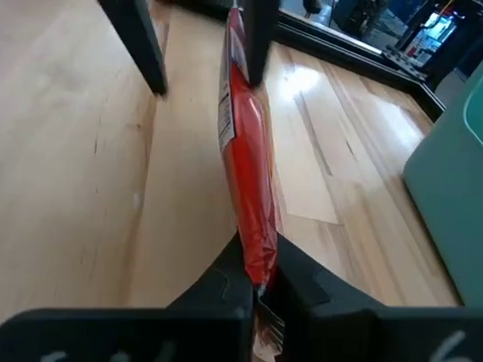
How much space is there between your fingertips and the red popcorn bag at (246, 191)? Give it in centimetres. Leave out the unit.
2.4
